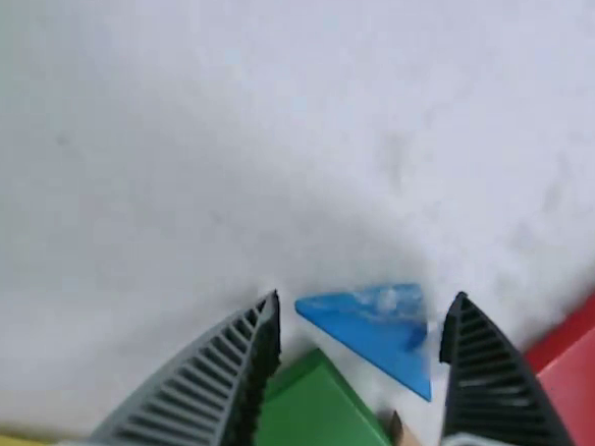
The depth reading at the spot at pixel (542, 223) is 129 millimeters.
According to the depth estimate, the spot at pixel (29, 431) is 131 millimeters from the camera.
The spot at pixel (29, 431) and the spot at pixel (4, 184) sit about 70 millimeters from each other.
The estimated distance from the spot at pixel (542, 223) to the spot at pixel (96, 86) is 125 millimeters.
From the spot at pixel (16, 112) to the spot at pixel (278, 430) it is 108 millimeters.
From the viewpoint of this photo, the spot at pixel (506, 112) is 123 millimeters away.
